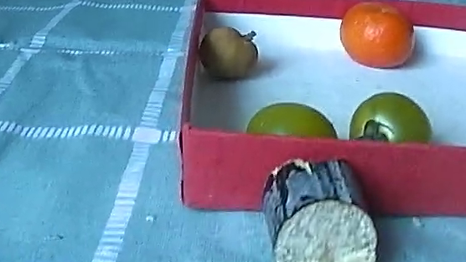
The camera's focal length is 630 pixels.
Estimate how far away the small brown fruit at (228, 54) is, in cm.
33.8
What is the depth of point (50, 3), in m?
0.48
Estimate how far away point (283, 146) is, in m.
0.22
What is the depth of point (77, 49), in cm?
39.2
